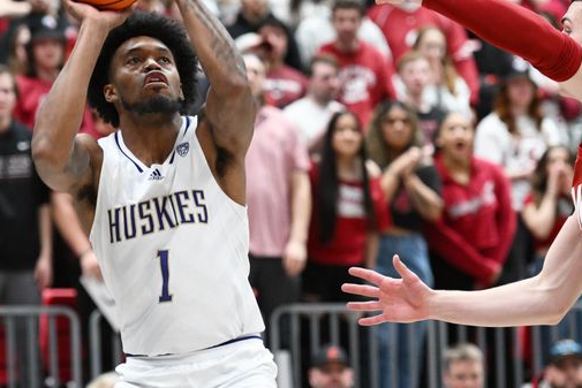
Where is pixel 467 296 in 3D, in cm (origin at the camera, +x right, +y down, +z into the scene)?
(71, 41, 612)

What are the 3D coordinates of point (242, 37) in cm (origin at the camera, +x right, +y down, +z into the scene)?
(-41, -133, 1294)

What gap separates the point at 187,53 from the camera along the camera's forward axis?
718cm

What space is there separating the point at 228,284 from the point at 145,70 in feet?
3.33

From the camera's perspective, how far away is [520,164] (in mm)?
12888

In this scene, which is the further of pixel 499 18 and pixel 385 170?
pixel 385 170

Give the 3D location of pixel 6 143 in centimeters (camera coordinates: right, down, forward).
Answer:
(-207, -37, 1122)

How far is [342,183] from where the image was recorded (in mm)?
11573

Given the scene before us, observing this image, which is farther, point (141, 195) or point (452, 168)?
point (452, 168)

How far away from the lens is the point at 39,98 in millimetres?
11946

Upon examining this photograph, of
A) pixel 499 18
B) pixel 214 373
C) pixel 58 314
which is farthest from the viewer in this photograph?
pixel 58 314

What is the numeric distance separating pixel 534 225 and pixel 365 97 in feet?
6.85

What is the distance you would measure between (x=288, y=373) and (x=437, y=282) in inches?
59.0

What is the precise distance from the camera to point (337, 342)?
11272 mm

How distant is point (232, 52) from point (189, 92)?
0.80 metres

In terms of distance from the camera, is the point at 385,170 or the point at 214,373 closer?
the point at 214,373

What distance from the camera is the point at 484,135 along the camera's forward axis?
13036 millimetres

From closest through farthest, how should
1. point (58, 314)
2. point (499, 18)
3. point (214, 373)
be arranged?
1. point (499, 18)
2. point (214, 373)
3. point (58, 314)

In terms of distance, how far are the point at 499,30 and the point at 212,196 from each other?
6.19ft

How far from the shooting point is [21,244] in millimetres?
11251

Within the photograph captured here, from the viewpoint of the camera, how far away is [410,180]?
11551 millimetres

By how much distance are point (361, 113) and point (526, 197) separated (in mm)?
1698

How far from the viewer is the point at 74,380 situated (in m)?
11.1
